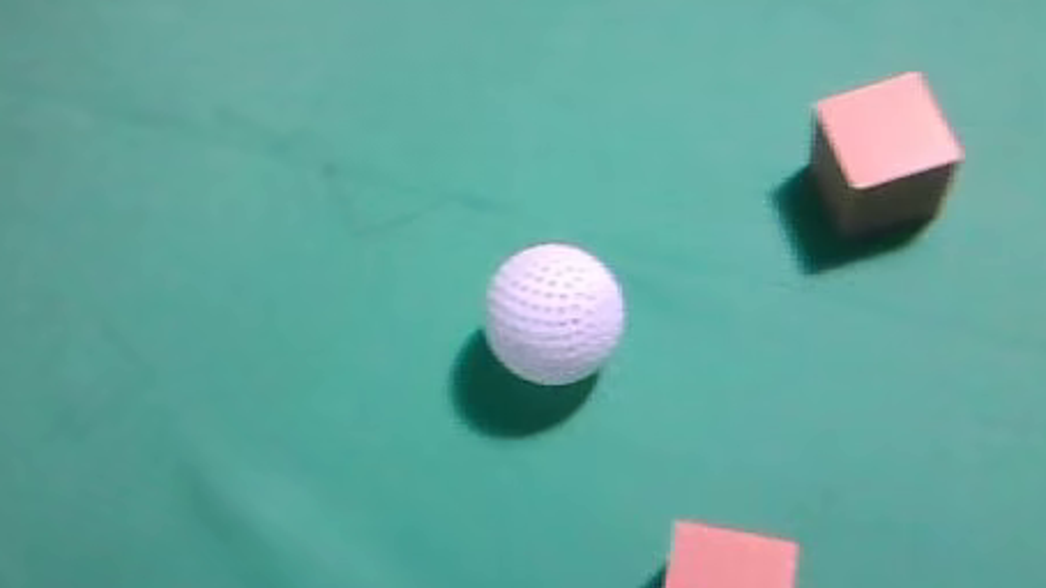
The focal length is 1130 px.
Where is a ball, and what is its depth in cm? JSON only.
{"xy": [554, 314], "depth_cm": 30.9}
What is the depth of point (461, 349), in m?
0.355
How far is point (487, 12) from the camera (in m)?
0.403
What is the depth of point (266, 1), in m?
0.421
